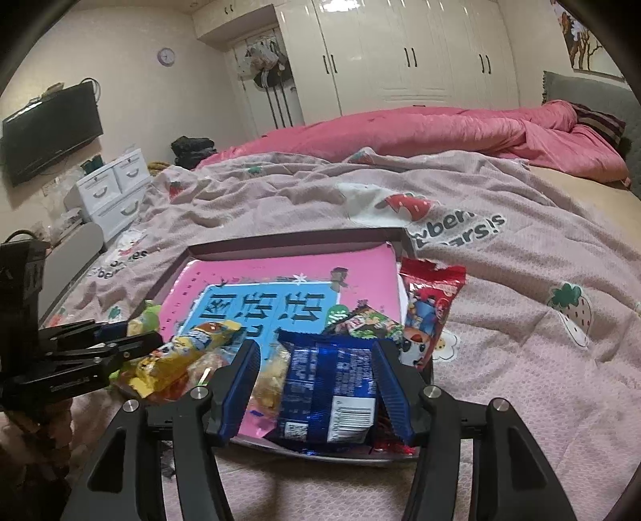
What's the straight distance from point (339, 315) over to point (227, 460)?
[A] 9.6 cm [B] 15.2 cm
B
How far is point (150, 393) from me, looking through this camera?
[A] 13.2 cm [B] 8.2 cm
A
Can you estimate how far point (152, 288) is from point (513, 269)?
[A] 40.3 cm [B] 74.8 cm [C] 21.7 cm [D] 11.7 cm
A
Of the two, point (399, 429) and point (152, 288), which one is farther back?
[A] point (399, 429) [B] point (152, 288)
B
